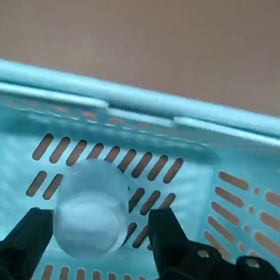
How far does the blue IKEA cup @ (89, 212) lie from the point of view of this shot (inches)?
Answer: 6.2 inches.
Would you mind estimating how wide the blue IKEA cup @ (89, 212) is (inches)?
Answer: 2.1 inches.
